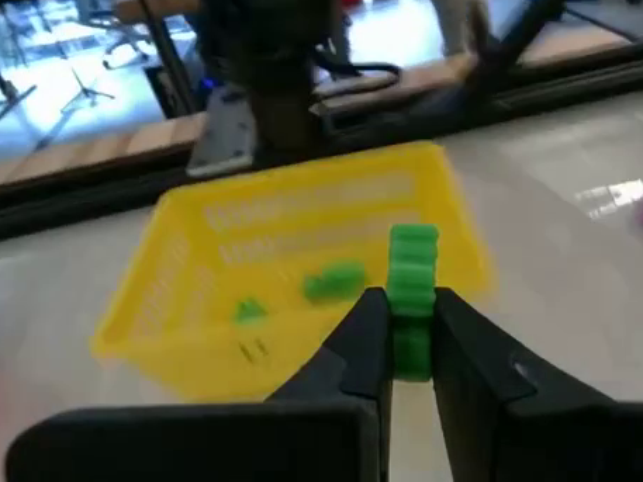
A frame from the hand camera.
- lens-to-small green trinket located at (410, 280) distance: 3.9 in.
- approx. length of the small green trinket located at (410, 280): 1.3 in.
